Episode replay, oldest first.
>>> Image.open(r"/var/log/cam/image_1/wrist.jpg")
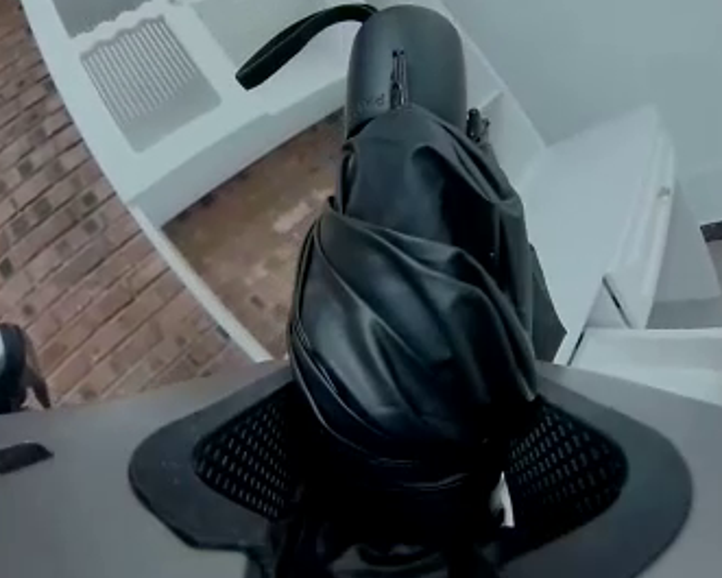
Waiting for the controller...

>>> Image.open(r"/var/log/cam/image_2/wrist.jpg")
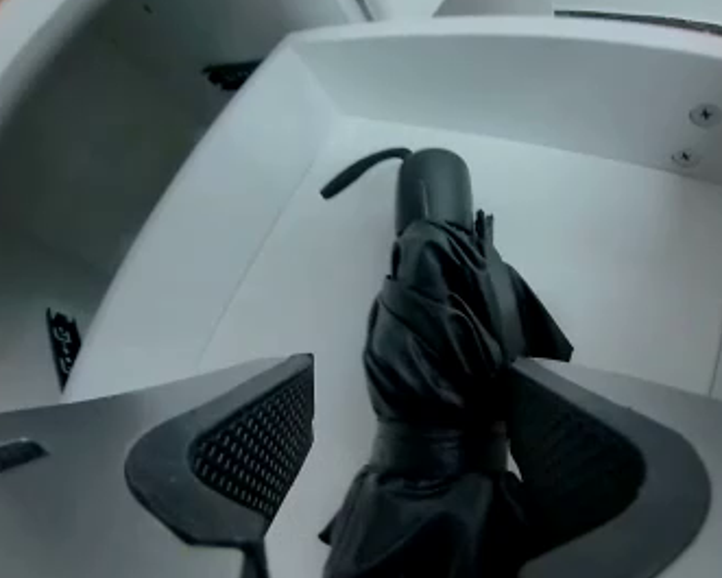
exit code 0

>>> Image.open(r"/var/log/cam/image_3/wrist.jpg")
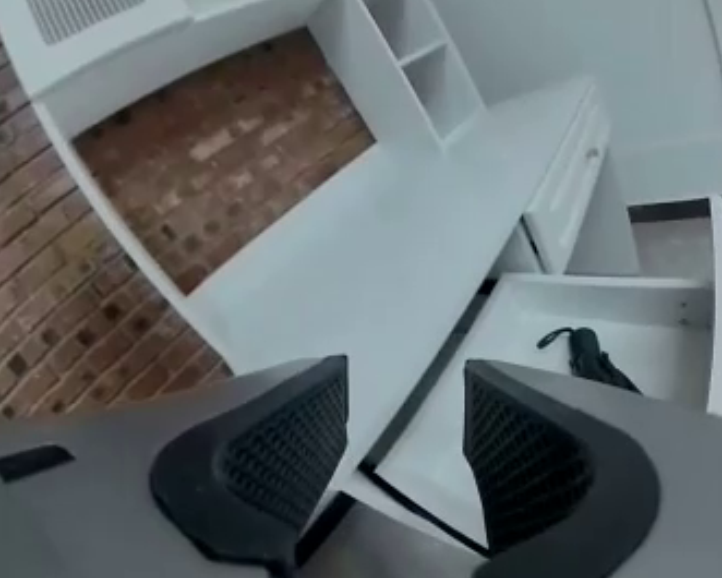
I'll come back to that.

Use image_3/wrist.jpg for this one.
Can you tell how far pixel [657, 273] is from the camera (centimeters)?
86
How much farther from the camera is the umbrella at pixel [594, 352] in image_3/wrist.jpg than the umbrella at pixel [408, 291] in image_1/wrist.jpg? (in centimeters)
28
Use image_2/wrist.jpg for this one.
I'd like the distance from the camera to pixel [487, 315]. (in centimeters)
11
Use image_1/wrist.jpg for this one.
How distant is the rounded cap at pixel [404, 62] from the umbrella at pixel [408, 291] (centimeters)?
7
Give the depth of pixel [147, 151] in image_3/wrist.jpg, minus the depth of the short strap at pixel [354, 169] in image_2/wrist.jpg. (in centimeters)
45
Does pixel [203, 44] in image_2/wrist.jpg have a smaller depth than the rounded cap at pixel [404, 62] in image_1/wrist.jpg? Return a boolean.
False
